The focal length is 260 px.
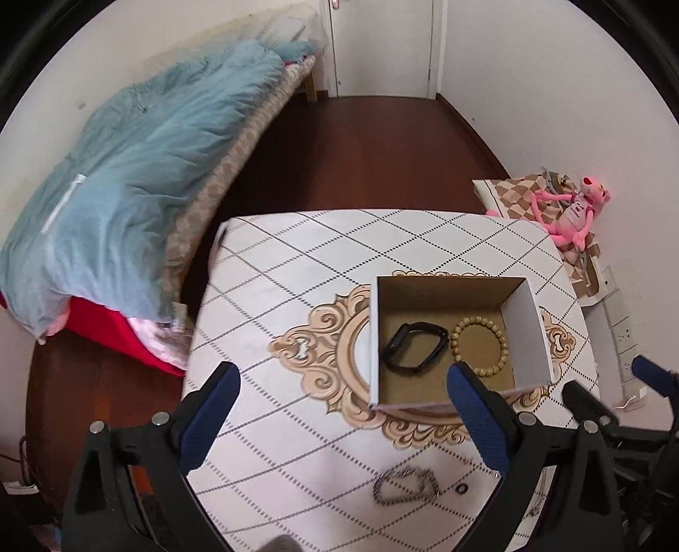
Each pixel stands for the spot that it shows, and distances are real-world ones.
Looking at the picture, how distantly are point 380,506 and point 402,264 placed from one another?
29.4cm

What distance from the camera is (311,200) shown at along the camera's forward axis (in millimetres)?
1081

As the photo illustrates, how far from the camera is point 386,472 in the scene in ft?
0.698

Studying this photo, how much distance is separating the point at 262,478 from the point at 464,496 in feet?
0.710

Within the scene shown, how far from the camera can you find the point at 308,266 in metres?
0.346

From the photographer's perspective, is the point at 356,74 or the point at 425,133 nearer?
the point at 425,133

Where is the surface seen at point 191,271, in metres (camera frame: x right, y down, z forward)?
(-0.331, -0.039, 0.505)

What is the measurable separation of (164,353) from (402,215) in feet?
1.600

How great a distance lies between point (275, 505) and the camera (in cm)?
19.6

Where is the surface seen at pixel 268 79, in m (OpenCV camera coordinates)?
(-0.270, -0.770, 0.698)

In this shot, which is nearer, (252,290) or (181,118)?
(252,290)

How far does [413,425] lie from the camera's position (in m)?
0.237

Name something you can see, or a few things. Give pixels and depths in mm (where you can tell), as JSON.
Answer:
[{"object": "chain bracelet", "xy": [405, 491]}, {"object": "black wristband", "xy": [415, 348], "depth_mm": 278}, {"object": "wooden bead bracelet", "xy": [480, 350]}, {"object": "open cardboard box", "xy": [526, 336], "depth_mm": 230}, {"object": "blue quilt", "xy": [127, 178]}]

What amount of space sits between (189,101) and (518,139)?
133.6 centimetres

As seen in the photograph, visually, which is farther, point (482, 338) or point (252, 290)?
point (252, 290)

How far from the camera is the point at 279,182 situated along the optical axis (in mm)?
1163

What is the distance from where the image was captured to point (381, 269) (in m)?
0.337

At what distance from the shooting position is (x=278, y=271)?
0.344m
